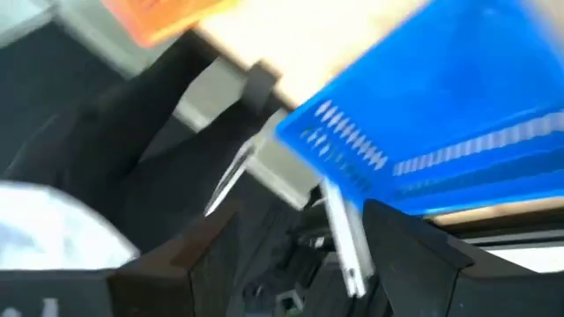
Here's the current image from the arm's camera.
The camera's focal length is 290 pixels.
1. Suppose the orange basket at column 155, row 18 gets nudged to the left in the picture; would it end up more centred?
no
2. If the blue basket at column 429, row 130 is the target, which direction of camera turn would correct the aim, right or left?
right
